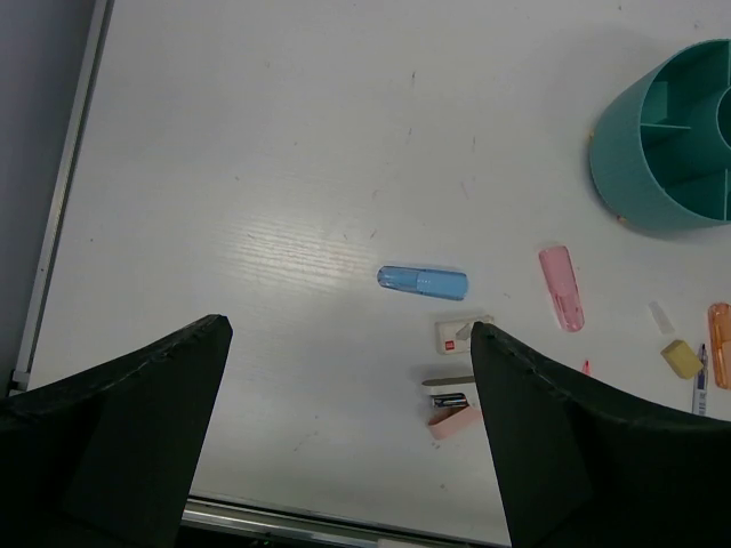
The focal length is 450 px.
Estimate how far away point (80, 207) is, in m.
0.42
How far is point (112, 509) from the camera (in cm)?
8.4
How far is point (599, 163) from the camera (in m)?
0.41
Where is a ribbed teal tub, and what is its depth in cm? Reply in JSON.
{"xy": [658, 148], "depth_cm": 39.3}
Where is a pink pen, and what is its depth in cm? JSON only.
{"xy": [554, 257], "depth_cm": 43.1}
